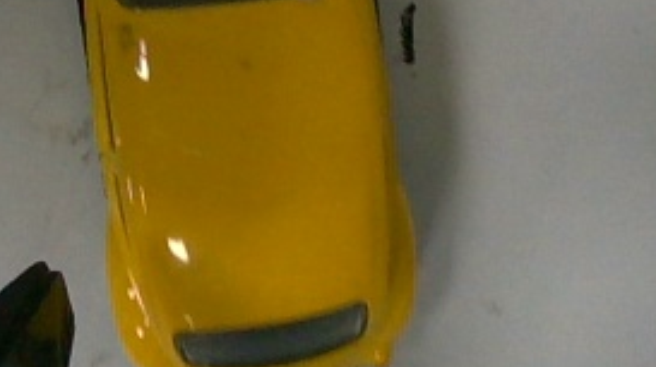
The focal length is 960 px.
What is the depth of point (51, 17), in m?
0.147
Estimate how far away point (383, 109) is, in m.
0.130
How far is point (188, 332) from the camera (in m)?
0.123
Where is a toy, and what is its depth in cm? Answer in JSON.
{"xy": [229, 58], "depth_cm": 12.0}
